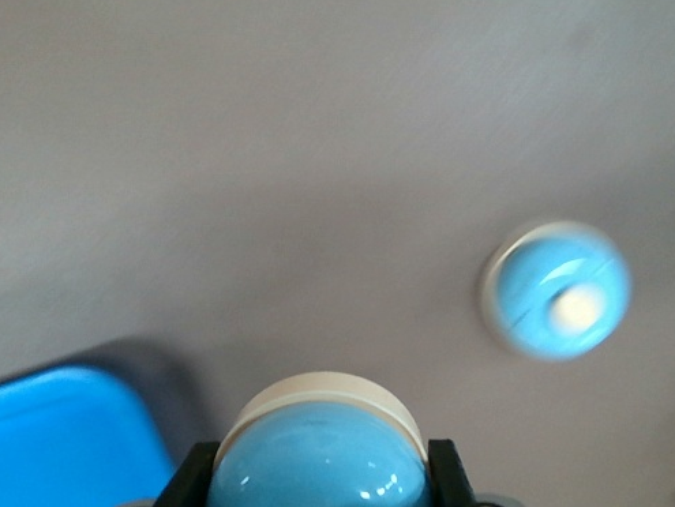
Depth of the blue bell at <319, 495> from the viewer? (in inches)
roughly 5 inches
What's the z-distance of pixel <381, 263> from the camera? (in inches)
roughly 11 inches
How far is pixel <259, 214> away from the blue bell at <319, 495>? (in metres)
roughly 0.17 metres
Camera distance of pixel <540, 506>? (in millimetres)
roughly 289 millimetres
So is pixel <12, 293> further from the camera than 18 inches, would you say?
no
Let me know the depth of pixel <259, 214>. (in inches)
roughly 11 inches
